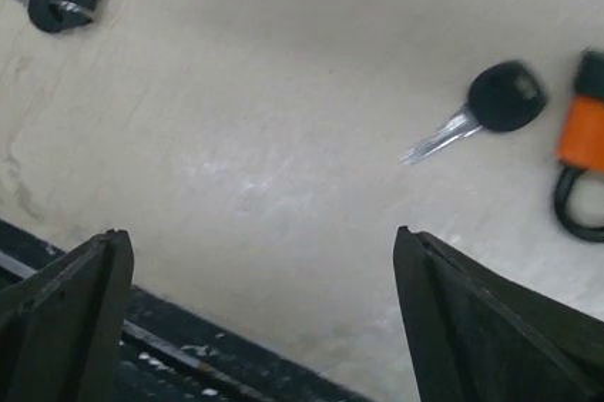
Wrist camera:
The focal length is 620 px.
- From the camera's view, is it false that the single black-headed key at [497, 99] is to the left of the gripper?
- Yes.
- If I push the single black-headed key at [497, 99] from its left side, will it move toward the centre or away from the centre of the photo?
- Away from the centre.
